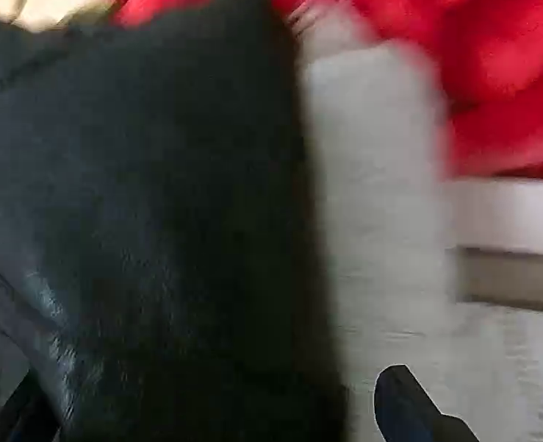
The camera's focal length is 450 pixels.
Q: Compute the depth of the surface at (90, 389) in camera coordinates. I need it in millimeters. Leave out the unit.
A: 87
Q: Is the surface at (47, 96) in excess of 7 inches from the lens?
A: No.
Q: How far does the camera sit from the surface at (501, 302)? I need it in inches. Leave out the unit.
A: 6.5
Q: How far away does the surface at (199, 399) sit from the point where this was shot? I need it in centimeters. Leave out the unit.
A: 10.0
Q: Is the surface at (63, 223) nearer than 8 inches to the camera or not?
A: Yes.
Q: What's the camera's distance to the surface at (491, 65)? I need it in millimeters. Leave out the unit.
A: 174
